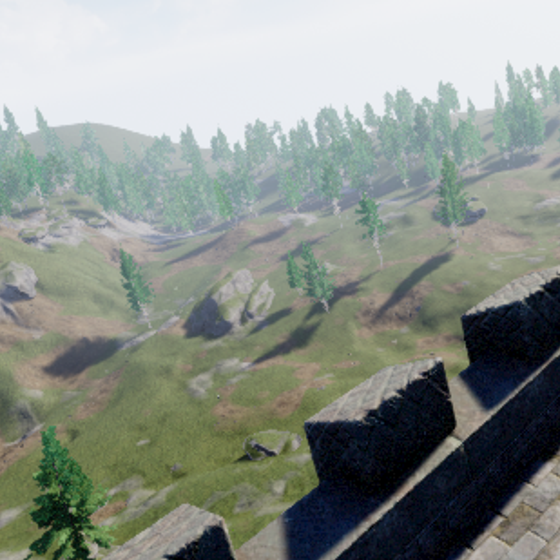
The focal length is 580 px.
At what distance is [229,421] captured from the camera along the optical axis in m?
64.1

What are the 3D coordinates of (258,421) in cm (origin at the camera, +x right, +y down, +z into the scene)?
(-143, 1356, 6284)

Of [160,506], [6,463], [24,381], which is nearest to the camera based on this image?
[160,506]

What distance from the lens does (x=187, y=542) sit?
5.51 m

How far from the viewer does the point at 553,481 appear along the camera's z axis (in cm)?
717

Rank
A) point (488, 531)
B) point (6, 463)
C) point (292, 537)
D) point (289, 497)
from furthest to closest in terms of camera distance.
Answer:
point (6, 463)
point (289, 497)
point (488, 531)
point (292, 537)

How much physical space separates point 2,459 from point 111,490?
1781 centimetres

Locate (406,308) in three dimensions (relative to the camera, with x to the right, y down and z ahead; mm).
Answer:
(17767, 3648, 79103)

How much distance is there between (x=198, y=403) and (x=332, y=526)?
213 ft

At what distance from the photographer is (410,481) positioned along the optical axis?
653cm

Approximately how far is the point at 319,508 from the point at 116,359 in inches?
3311

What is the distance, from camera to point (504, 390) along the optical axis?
24.0ft

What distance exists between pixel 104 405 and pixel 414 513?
74693 mm

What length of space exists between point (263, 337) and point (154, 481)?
1017 inches

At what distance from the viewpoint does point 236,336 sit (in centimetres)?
8345

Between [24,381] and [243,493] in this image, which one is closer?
[243,493]

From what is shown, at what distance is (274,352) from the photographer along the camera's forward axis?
252 feet

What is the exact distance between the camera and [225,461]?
2295 inches

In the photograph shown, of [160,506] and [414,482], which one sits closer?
[414,482]

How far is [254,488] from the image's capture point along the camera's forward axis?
49.1m

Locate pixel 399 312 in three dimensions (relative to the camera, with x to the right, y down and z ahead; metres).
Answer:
(16.79, 4.12, 79.30)

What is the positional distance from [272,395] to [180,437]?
9.78m

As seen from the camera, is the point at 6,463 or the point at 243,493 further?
the point at 6,463
